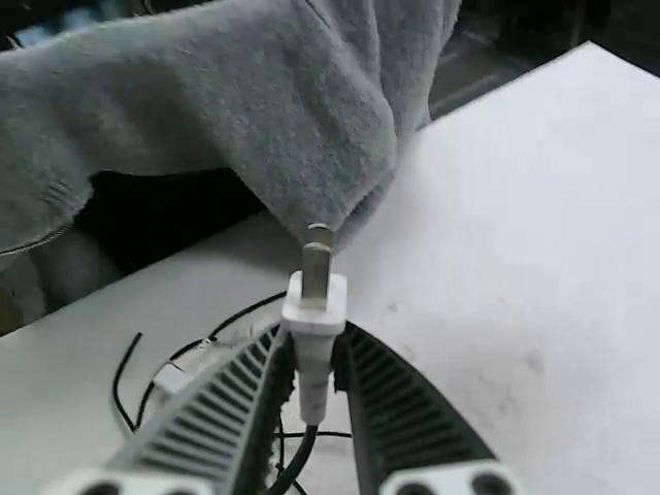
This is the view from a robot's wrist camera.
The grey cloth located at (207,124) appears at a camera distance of 15.3 in.
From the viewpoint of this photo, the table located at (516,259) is 18.3 in away.
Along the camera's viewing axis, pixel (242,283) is 20.6 in out.
